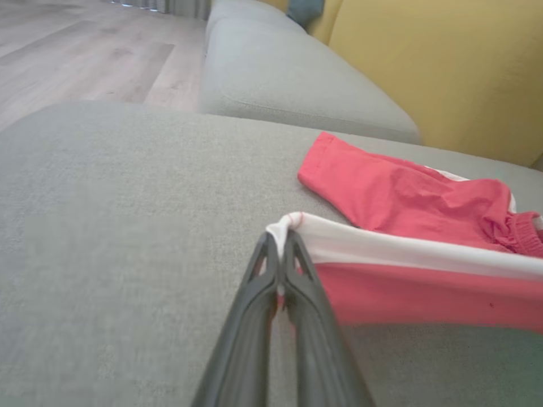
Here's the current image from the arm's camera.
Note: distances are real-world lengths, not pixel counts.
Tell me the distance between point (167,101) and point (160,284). 1.298 meters
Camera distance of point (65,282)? 0.177 meters
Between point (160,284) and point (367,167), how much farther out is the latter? 0.124 meters
